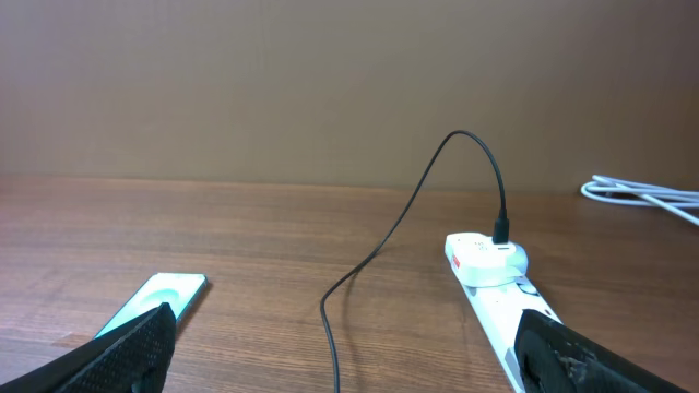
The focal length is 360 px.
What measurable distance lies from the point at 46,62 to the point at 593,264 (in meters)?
0.92

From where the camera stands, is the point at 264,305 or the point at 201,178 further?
the point at 201,178

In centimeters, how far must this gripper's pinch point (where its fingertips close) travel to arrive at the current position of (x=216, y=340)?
28.4

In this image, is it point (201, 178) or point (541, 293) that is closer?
point (541, 293)

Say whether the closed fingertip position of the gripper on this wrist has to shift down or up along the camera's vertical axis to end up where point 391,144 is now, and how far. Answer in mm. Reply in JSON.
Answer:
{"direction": "up", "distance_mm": 123}

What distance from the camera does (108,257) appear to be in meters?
0.46

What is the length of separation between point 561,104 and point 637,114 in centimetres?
11.6

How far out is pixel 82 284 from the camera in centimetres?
40.7

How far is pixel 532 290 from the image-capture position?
13.88 inches

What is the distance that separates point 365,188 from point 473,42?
0.957 feet

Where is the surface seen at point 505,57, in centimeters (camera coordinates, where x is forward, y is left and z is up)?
(53.6, -24.2, 21.0)

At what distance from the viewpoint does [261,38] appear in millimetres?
567

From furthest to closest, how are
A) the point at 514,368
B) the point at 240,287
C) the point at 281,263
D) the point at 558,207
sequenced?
the point at 558,207 > the point at 281,263 > the point at 240,287 > the point at 514,368

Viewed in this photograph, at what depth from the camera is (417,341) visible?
32.7 cm

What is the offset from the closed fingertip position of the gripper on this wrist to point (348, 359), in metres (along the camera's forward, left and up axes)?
(0.214, -0.003, -0.109)

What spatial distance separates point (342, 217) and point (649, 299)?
378 mm

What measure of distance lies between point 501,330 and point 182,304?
30.9 centimetres

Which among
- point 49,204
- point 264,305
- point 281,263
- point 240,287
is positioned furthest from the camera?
point 49,204

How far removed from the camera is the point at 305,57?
0.57m

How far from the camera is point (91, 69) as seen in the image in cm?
62.4

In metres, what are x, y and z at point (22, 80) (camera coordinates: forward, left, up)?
(0.649, 0.598, 0.213)

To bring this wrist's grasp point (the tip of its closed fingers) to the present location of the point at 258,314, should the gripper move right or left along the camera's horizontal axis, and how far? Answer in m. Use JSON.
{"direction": "left", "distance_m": 0.089}

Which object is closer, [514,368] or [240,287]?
[514,368]

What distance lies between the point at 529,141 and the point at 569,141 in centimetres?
6.4

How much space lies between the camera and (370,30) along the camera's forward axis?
1.780ft

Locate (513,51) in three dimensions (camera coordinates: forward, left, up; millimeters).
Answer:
(531, -253, 217)

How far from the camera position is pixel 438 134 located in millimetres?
601
